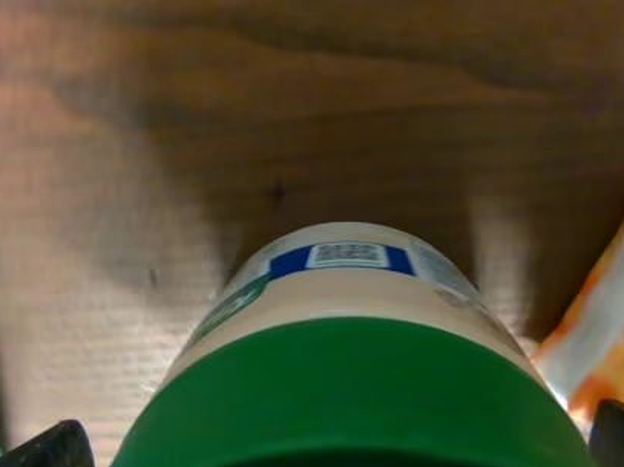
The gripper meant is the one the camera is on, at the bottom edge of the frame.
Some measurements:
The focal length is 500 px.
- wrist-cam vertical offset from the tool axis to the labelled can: 3.6 centimetres up
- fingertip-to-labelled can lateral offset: 0.3 centimetres right
